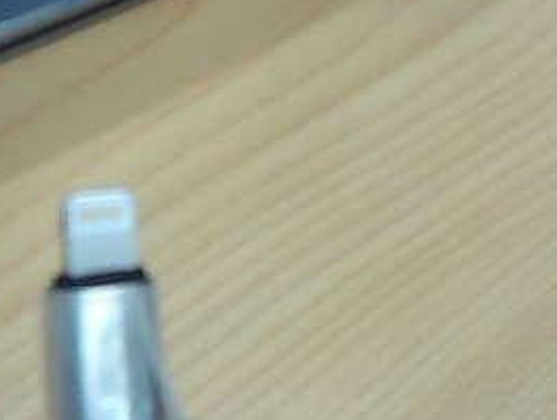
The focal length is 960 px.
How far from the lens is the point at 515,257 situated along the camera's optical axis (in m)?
0.220

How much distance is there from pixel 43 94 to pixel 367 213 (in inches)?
2.81

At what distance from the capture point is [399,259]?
203 mm

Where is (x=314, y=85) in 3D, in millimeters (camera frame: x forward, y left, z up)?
(210, -8, 27)

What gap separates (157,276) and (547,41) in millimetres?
137

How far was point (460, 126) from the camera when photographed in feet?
0.749

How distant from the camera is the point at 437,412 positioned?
0.192 meters

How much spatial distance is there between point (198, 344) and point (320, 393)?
0.026 m

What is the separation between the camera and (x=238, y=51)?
203 millimetres

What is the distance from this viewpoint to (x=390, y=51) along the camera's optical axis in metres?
0.226

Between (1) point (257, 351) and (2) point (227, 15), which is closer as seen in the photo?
(1) point (257, 351)

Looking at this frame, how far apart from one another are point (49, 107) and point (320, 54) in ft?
0.220

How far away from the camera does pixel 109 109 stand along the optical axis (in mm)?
181

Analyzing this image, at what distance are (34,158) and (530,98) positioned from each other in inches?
5.18

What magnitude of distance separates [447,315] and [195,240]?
0.058 metres

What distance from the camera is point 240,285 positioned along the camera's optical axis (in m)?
0.180

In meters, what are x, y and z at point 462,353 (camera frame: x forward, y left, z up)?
(0.201, -0.038, -0.030)

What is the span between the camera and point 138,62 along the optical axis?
189 mm

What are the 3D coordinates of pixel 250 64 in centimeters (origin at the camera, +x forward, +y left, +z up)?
(20.4, 0.6, 3.1)

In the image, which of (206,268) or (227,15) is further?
(227,15)
